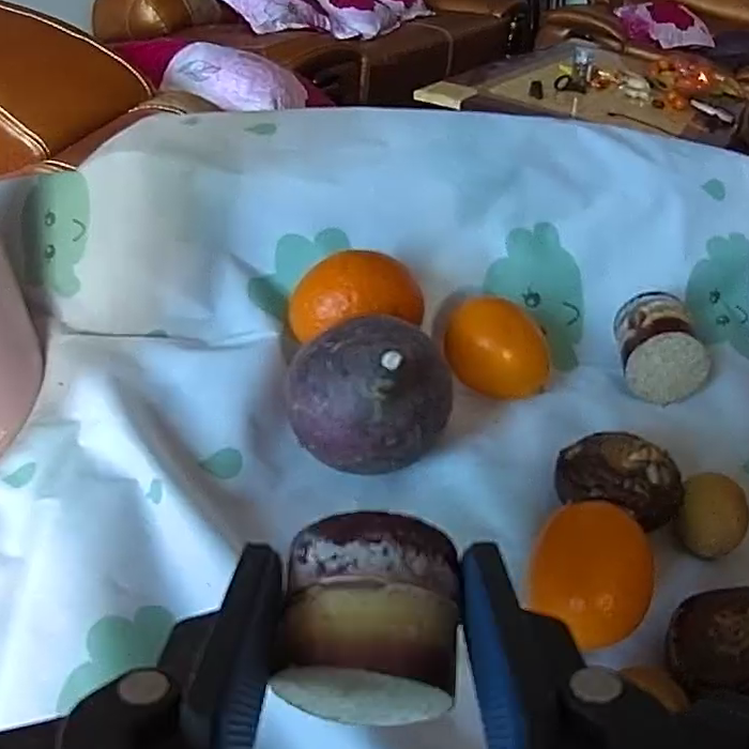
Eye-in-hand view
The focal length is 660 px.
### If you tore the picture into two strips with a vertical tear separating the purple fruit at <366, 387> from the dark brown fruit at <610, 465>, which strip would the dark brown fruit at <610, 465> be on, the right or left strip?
right

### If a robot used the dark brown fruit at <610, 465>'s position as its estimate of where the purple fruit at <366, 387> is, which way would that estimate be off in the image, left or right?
right

